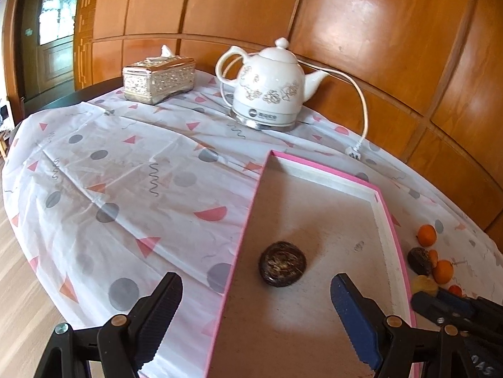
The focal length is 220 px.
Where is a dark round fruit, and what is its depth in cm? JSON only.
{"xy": [282, 261], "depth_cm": 19.0}
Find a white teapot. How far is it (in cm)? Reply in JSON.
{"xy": [272, 87], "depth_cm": 36.8}
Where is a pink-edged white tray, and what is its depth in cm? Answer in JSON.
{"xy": [282, 347], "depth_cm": 15.7}
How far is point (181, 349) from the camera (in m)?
0.144
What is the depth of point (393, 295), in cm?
20.7
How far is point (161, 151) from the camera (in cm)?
30.7
